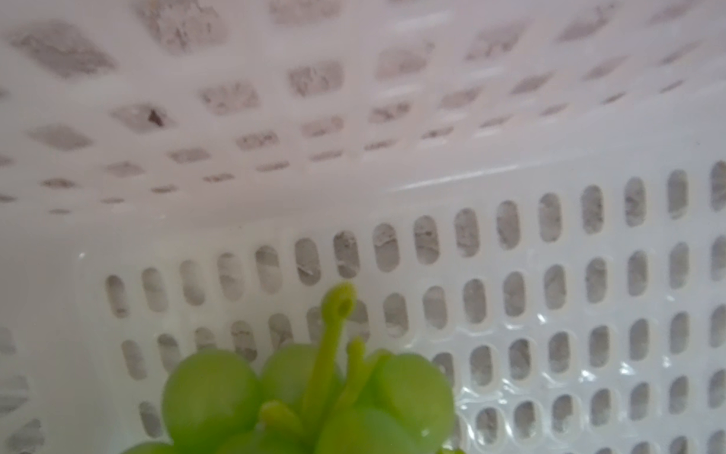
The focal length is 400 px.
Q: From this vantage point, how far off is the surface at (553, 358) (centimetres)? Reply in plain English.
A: About 10.2 centimeters from the camera.
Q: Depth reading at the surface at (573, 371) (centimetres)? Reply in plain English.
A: 10.3 centimeters.
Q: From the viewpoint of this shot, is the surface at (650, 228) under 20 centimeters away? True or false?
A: True
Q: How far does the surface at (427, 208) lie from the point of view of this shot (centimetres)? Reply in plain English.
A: Around 9.3 centimeters.
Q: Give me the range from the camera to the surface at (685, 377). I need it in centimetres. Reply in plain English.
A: 10.7 centimeters from the camera.
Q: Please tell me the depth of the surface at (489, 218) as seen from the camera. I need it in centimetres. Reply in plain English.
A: Roughly 9.5 centimeters.
